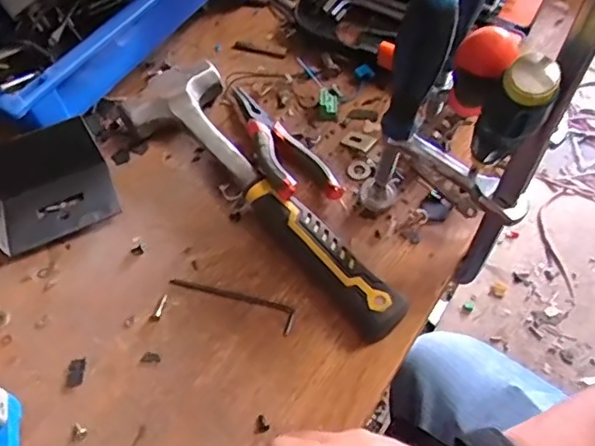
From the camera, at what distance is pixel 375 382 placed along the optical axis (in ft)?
1.28

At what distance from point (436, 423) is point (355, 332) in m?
0.21

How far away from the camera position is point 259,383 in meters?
0.39

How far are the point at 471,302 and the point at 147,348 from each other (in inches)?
32.64

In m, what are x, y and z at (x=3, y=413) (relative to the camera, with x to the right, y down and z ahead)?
(-0.181, 0.117, 0.348)

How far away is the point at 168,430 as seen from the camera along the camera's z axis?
1.216 ft

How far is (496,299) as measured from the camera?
3.595ft

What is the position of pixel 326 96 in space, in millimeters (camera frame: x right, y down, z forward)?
(26, -113, 505)

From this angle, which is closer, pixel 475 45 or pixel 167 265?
pixel 475 45

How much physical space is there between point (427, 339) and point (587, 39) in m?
0.43

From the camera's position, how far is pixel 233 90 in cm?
53.0

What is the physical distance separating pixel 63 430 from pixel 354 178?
0.942 feet

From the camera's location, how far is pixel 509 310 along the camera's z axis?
1081mm

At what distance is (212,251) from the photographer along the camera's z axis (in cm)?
43.8

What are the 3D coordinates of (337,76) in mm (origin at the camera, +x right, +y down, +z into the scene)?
(38, -139, 534)

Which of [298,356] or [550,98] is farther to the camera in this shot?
[298,356]

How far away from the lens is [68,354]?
399 mm

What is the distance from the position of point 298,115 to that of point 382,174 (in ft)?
0.38

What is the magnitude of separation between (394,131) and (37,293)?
0.953 ft

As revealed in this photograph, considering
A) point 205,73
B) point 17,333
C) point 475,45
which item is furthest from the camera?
point 205,73

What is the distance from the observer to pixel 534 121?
27.4cm

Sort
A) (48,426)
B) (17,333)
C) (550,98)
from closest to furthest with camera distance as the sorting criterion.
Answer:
1. (550,98)
2. (48,426)
3. (17,333)

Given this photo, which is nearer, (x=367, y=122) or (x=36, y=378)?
(x=36, y=378)
